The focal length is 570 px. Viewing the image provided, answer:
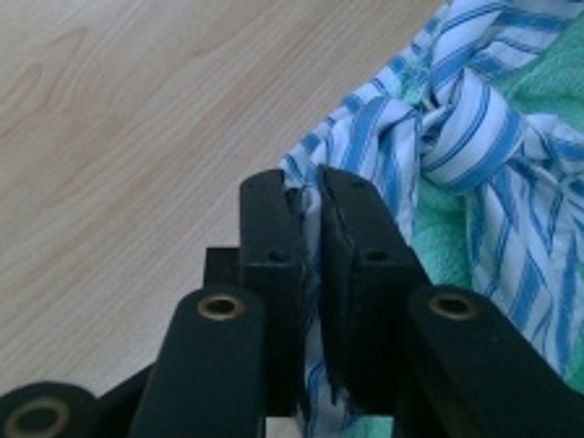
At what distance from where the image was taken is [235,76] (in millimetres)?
223

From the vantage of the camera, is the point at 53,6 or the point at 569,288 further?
the point at 53,6

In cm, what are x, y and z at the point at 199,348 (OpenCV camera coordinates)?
(-1.1, 1.4, 6.4)

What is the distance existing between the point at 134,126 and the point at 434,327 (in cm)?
17.3

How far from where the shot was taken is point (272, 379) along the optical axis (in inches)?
3.15

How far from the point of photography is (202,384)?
59 mm

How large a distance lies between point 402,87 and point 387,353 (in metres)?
0.056

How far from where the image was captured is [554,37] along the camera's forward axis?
0.126 metres

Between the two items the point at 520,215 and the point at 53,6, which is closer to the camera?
the point at 520,215

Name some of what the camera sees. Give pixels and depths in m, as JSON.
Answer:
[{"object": "blue-striped collar", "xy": [473, 152], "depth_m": 0.103}]

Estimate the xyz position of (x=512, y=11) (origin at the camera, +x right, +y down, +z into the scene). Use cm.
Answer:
(4.5, -4.3, 11.7)

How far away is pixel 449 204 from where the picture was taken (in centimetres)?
12.2

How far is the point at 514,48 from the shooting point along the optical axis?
0.122 meters

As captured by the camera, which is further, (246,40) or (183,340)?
(246,40)

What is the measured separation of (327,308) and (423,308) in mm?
21

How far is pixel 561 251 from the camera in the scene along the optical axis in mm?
121

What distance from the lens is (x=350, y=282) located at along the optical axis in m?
0.076

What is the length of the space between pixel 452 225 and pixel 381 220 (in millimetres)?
47
